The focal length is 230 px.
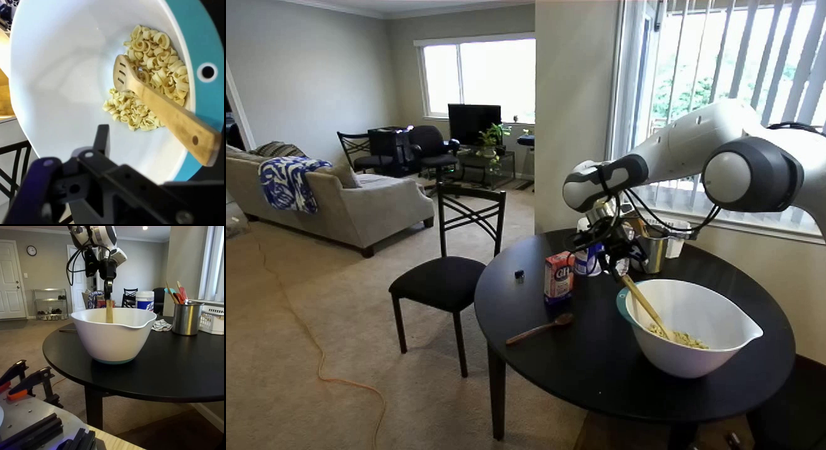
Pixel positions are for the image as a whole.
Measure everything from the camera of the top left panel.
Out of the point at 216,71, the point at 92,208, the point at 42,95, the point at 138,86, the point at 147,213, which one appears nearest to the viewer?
the point at 147,213

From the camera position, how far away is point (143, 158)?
37.0cm

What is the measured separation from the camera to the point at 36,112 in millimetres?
386

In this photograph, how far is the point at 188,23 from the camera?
0.172 m

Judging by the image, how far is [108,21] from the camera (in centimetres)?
35.3

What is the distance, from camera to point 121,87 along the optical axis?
0.383 m

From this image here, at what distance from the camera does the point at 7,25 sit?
552mm

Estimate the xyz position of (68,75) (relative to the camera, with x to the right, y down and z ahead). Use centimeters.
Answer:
(-7.4, -6.4, 40.3)

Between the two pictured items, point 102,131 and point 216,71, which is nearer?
point 102,131

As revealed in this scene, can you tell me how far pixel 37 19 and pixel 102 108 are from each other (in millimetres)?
183

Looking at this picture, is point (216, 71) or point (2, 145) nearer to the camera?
point (216, 71)

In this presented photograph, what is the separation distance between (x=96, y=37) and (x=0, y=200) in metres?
1.839

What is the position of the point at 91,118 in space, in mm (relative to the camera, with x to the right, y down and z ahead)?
(-37, 13, 421)

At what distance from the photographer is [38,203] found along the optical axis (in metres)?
0.086

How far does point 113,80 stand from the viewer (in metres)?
0.428

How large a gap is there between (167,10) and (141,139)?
246mm

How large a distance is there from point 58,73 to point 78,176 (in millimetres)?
303
